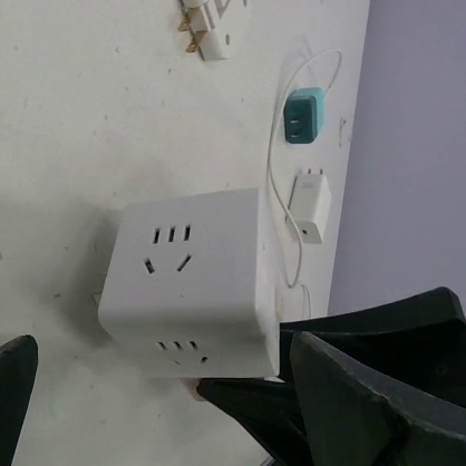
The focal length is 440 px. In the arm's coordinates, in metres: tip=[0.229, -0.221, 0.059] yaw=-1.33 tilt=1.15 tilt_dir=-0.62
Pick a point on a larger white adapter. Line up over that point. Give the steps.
Larger white adapter: pixel (187, 301)
Where the gripper would land: (126, 334)
Error right in the image ~ 0.006 m
Error up in the image ~ 0.014 m
Image right, in the arm's axes = (cos(yaw), sin(yaw)) = (cos(-1.33), sin(-1.33)) = (0.238, -0.971)
Image up, in the arm's axes = (-sin(yaw), cos(yaw)) = (0.971, 0.238)
Move = error right * image right + error up * image up = 0.006 * (0.238, -0.971) + 0.014 * (0.971, 0.238) = (0.015, -0.002) m
Target = tip + move = (0.229, -0.221) + (0.015, -0.002) = (0.244, -0.223) m
Distance to move = sqrt(0.015**2 + (-0.002)**2) = 0.015 m
Lined up before moving (within 0.02 m)? 0.015 < 0.02, so yes
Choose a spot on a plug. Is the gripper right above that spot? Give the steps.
Plug: pixel (309, 206)
Where the gripper would land: (126, 334)
Error right in the image ~ 0.327 m
Error up in the image ~ 0.030 m
Image right, in the arm's axes = (cos(yaw), sin(yaw)) = (cos(-1.33), sin(-1.33)) = (0.238, -0.971)
Image up, in the arm's axes = (-sin(yaw), cos(yaw)) = (0.971, 0.238)
Move = error right * image right + error up * image up = 0.327 * (0.238, -0.971) + 0.030 * (0.971, 0.238) = (0.107, -0.310) m
Target = tip + move = (0.229, -0.221) + (0.107, -0.310) = (0.336, -0.531) m
Distance to move = sqrt(0.107**2 + (-0.310)**2) = 0.328 m
Lined up (within 0.02 m)? 0.328 >= 0.02, so no
